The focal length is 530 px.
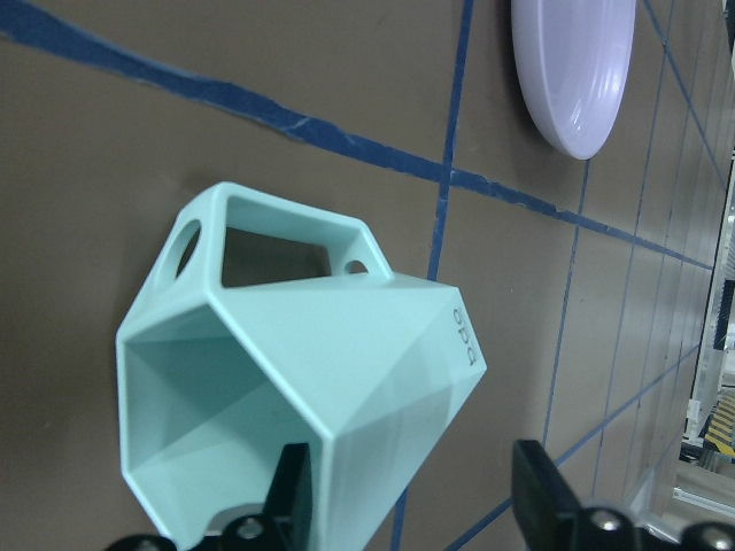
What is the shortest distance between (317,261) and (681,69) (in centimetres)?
79.1

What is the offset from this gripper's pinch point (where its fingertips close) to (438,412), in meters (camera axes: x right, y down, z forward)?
(0.008, -0.016, 0.003)

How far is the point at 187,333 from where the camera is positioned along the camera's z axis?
0.157 meters

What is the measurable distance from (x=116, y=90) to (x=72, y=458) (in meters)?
0.099

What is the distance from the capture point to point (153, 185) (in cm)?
15.1

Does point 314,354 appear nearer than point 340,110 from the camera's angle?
Yes

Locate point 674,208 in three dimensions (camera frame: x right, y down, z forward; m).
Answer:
(0.514, -0.117, 0.898)

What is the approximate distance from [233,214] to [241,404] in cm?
6.9

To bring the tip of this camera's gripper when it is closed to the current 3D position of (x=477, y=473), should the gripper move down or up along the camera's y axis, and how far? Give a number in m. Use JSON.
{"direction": "down", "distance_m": 0.080}

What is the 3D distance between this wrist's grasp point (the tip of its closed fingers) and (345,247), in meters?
0.085

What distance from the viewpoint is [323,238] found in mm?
198

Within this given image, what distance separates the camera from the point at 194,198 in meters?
0.162

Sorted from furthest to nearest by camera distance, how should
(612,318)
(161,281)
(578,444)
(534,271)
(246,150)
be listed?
1. (612,318)
2. (578,444)
3. (534,271)
4. (246,150)
5. (161,281)

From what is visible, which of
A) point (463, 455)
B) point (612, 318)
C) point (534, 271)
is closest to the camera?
point (463, 455)

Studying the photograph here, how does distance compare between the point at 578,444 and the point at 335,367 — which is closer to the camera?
the point at 335,367

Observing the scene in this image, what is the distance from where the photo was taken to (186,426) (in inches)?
6.74

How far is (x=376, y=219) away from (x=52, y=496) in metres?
0.155

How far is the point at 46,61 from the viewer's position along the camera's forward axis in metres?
0.125

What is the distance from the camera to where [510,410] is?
1.344ft

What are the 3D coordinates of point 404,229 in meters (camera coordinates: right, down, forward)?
(0.016, -0.024, 0.257)

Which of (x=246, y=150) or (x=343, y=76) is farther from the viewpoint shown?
(x=343, y=76)

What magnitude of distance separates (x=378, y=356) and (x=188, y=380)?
6.8cm

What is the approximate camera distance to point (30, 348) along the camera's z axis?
0.131 meters

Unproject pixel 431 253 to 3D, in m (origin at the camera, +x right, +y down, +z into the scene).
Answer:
(0.032, -0.013, 0.280)

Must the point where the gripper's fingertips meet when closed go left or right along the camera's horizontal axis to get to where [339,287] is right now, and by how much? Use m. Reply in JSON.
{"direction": "left", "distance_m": 0.022}

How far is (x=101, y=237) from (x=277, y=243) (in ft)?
0.206

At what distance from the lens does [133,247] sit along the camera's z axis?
14.9cm
